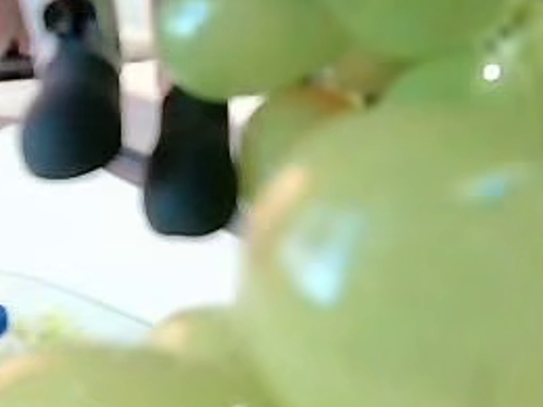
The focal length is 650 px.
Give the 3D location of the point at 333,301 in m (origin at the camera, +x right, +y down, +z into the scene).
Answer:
(0.005, 0.008, 0.056)

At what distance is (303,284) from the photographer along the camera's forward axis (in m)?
0.057

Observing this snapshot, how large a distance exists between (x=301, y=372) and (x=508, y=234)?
21 millimetres

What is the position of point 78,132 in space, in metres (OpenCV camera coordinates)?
(-0.031, -0.012, 0.105)

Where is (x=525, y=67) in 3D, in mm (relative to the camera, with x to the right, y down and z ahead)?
(48, -26, 123)

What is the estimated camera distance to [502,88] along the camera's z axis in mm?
112

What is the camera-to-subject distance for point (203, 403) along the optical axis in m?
0.063

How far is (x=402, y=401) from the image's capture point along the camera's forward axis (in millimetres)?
53

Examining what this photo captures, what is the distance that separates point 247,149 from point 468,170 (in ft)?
0.160

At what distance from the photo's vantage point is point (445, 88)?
0.325ft

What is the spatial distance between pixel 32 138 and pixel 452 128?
7.1 cm

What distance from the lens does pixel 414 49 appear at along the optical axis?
0.264 ft

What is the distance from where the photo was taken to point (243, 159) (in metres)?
0.100

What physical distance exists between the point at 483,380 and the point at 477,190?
0.015 m

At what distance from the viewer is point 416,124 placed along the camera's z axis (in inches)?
2.38

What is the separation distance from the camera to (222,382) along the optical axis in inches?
2.57
